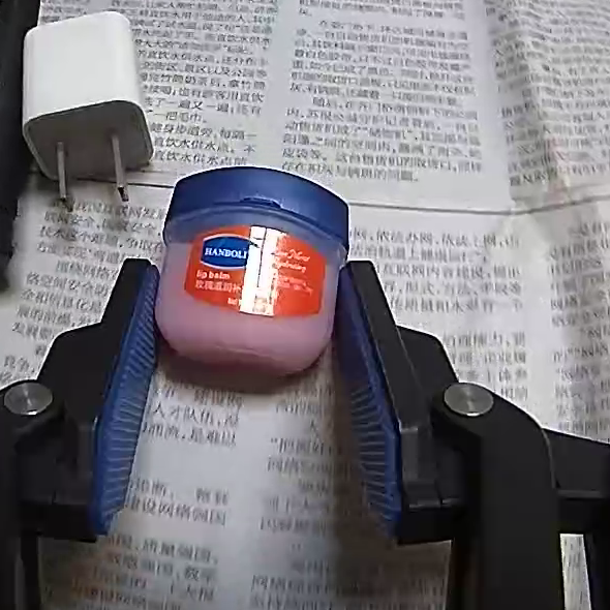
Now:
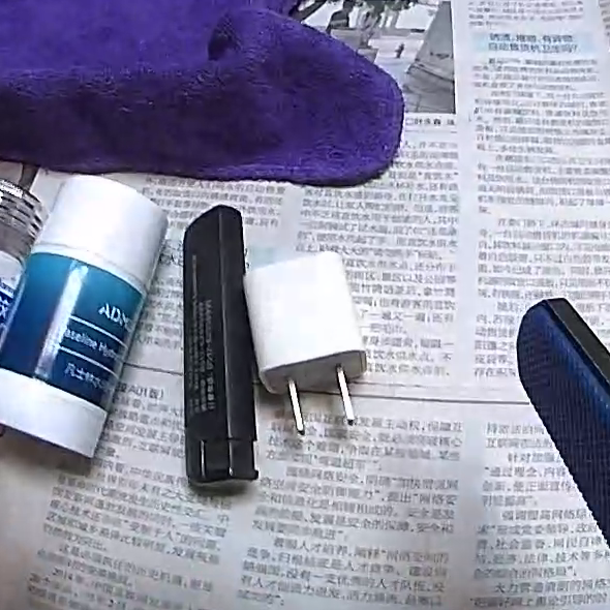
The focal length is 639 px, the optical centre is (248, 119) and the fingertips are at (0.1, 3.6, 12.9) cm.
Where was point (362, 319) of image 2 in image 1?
[156, 106]
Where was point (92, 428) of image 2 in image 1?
out of view
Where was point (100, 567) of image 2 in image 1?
out of view
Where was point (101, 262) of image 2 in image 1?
out of view
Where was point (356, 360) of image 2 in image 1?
[135, 128]
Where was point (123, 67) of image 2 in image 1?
out of view
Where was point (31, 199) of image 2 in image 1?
out of view
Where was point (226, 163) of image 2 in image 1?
out of view
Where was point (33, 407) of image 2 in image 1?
out of view
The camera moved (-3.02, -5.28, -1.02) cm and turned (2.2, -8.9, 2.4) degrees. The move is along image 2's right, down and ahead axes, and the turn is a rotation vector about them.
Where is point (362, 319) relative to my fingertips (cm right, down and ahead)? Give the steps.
Match in image 1: (156, 106)
Lens distortion: small
Corrected for the turn = (156, 106) rotated by (-2.2, 8.9, -2.4) degrees = (256, 132)
Shift in y = 132 − 319 = -187 px
Pixels from centre = 132 − 119 = 13 px
Depth = (focal length × move down − pixels from centre × move ahead) / shift = (639 × (-5.28) − 13 × (-1.02)) / (-187) = (-3373.92 − (-13.26)) / (-187) = -3360.66 / (-187) = 18.0 cm
Right of the camera ≈ 3.4 cm
Down from the camera ≈ 5.9 cm
From the fingertips = (right, down, depth) − fingertips = (3.4, 5.9, 18.0) − (0.1, 3.6, 12.9) = (3.3, 2.3, 5.1) cm
Between the fingers? no
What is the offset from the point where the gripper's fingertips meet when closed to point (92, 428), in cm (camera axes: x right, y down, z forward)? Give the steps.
Match in image 1: out of view, so can't triangulate
Estimated depth ≈ 14.7 cm
Right of the camera ≈ -4.0 cm
Down from the camera ≈ 7.9 cm
From the fingertips = (right, down, depth) − fingertips = (-4.0, 7.9, 14.7) − (0.1, 3.6, 12.9) = (-4.1, 4.3, 1.8) cm
Between the fingers? no
